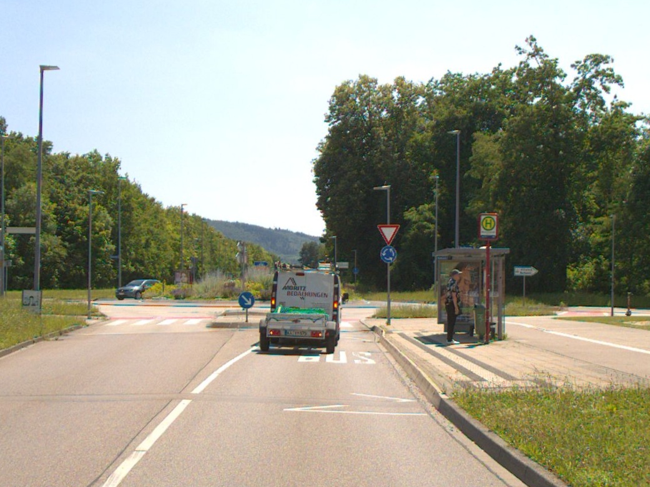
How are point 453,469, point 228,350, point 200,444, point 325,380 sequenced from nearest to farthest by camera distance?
point 453,469, point 200,444, point 325,380, point 228,350

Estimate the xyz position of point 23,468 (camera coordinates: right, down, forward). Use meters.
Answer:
(-2.50, 1.78, 8.28)

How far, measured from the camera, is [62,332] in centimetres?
3300

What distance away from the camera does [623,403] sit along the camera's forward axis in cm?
1161

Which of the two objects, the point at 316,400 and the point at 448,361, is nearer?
the point at 316,400

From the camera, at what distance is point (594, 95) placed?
263 feet

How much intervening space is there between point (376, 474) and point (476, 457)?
4.85ft

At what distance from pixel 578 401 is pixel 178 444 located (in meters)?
4.90

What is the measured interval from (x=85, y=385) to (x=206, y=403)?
3536 millimetres

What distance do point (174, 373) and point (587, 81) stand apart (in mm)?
67872

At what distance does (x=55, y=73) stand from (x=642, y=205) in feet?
165

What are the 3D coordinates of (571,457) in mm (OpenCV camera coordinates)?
(1918, 1585, 7794)

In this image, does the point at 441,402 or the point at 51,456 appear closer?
the point at 51,456

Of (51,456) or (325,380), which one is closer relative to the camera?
(51,456)

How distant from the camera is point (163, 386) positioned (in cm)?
1546

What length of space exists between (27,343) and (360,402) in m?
16.0

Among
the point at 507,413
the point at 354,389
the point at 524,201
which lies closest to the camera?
the point at 507,413

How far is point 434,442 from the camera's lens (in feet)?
33.7

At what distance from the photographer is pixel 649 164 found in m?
74.7

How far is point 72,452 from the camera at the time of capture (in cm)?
924

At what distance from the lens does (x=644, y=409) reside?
1115 centimetres

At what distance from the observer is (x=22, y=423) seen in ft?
37.2

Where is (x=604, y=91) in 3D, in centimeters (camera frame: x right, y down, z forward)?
(2188, -1131, 7961)
